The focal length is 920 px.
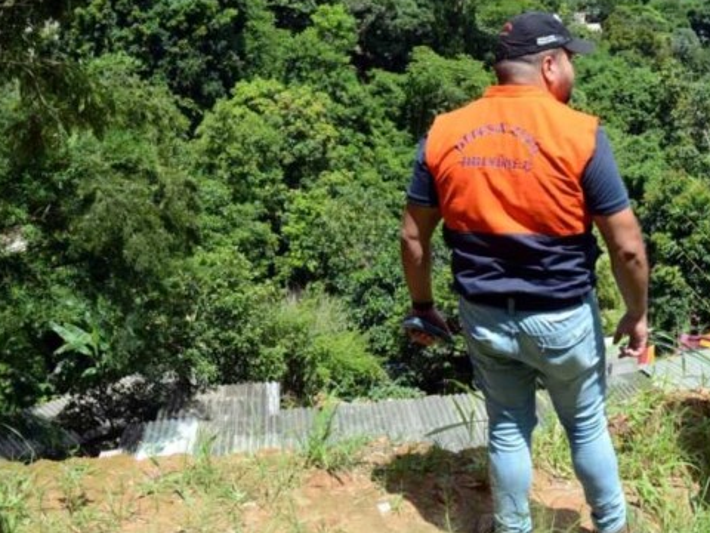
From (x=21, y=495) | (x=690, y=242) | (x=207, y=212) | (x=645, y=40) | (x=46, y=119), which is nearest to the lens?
(x=21, y=495)

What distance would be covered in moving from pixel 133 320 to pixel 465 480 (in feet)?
24.4

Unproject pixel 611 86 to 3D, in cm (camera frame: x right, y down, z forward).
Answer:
(906, -636, 3169)

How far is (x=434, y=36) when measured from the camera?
3566cm

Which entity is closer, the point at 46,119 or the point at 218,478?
the point at 218,478

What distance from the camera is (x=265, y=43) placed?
89.1 ft

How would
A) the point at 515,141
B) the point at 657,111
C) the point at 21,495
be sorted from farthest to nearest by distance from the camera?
1. the point at 657,111
2. the point at 21,495
3. the point at 515,141

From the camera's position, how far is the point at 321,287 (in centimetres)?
2048

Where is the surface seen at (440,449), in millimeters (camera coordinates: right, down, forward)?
(331, 707, 3563)

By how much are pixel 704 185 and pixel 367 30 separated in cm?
2285

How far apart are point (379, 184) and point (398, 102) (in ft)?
18.4

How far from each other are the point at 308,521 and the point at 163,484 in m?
0.57

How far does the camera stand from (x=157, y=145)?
12.0 meters

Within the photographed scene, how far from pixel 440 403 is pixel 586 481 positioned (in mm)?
6061

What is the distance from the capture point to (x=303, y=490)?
129 inches

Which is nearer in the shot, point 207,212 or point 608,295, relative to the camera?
point 608,295

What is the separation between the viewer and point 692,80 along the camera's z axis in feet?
106

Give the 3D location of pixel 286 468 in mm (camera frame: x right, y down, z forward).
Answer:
(-242, 720, 3341)

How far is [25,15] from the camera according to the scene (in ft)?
23.0

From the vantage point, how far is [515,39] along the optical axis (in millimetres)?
2365

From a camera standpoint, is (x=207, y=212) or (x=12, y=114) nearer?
(x=12, y=114)

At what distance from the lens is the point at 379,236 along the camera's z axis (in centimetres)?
2056

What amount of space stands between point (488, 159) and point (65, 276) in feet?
28.4
